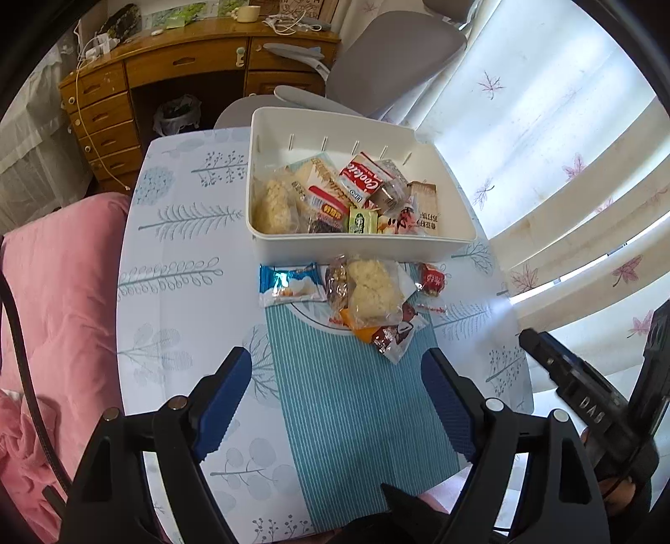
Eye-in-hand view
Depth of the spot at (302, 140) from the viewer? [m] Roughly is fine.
about 0.39 m

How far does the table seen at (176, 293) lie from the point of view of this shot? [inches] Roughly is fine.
about 11 in

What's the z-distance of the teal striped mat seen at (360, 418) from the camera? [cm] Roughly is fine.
about 28 cm

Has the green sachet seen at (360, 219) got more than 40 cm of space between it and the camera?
no

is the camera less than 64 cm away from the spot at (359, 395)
yes

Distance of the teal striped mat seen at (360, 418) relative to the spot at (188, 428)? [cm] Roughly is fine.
about 26 cm

